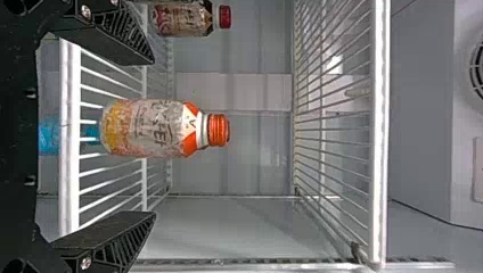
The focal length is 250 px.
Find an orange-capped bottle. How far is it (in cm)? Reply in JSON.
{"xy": [160, 127], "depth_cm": 25.5}
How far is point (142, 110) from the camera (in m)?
0.259
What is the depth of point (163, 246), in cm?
30.2
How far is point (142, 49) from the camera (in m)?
0.168
